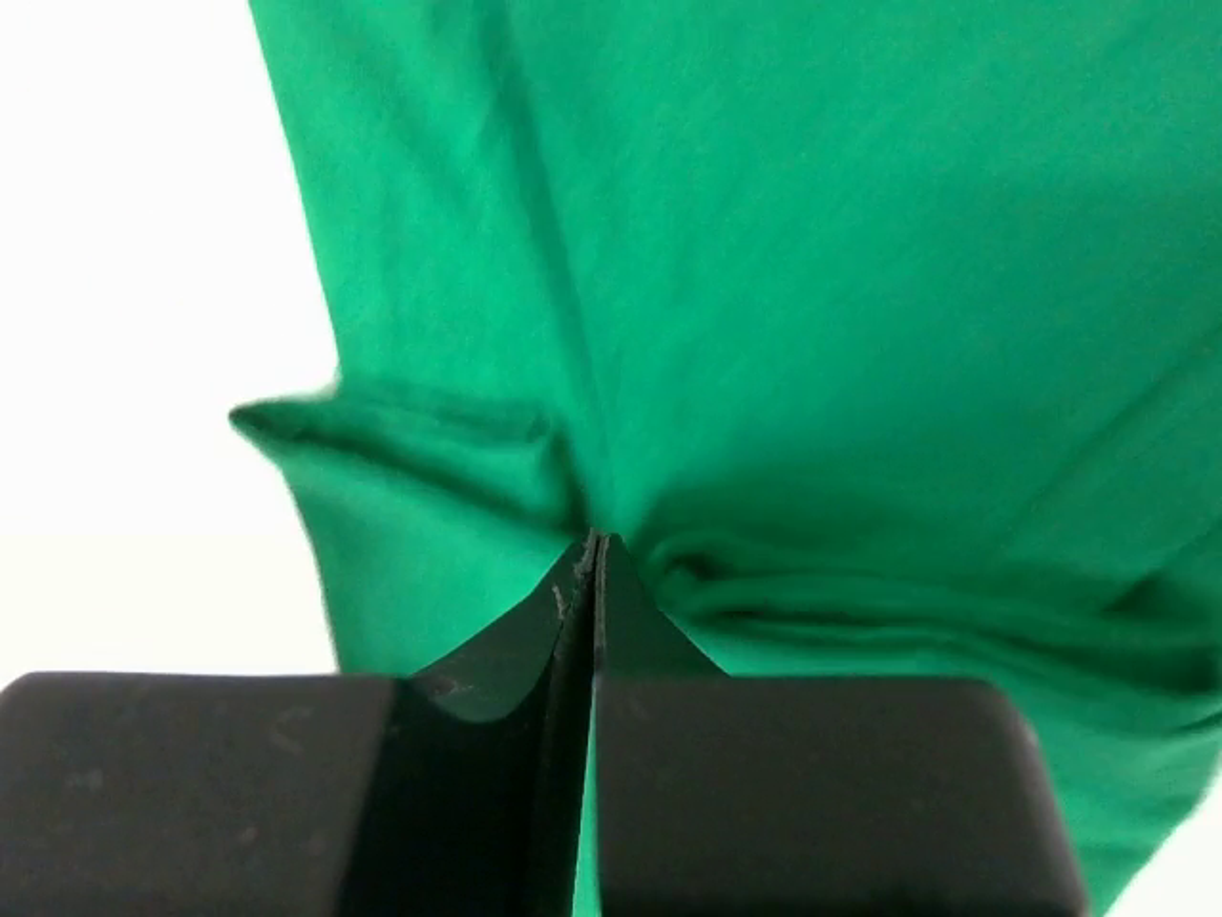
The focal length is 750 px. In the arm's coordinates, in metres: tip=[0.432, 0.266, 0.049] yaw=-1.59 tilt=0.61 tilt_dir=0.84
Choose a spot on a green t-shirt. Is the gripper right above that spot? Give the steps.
Green t-shirt: pixel (825, 300)
Spot straight below the gripper: (648, 499)
Error right in the image ≈ 0.032 m
Error up in the image ≈ 0.048 m
Image right, in the arm's axes = (cos(yaw), sin(yaw)) = (cos(-1.59), sin(-1.59)) = (-0.019, -1.000)
Image up, in the arm's axes = (-sin(yaw), cos(yaw)) = (1.000, -0.019)
Move = error right × image right + error up × image up = 0.032 × (-0.019, -1.000) + 0.048 × (1.000, -0.019) = (0.047, -0.033) m
Target = tip + move = (0.432, 0.266) + (0.047, -0.033) = (0.479, 0.233) m
Length of the move = √(0.047² + (-0.033)²) = 0.057 m
Lined up (within 0.02 m)? 0.057 ≥ 0.02, so no
